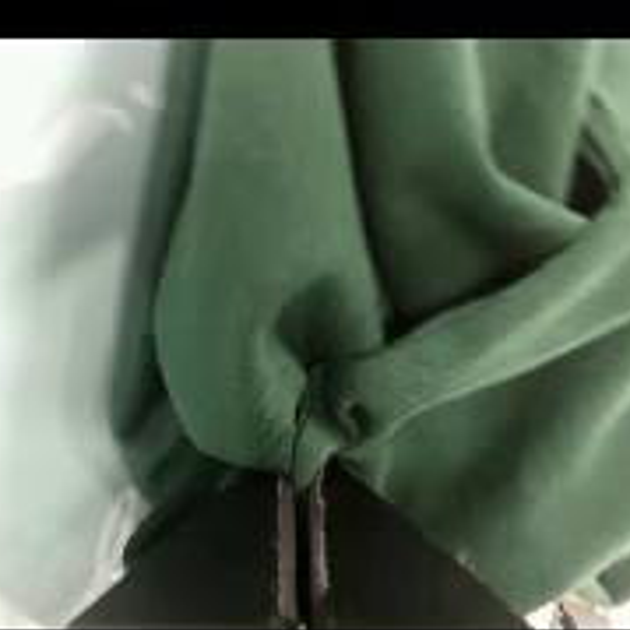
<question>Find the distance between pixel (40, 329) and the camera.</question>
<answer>It's roughly 16.6 cm from the lens.</answer>
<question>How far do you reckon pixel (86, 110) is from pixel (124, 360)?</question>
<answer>Around 5.8 cm, point to point.</answer>
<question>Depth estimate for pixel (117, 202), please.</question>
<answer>Roughly 17.4 cm from the viewpoint.</answer>
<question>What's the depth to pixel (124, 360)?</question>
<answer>Close to 19.0 cm.</answer>
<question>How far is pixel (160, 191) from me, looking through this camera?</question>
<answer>Looks like 18.1 cm.</answer>
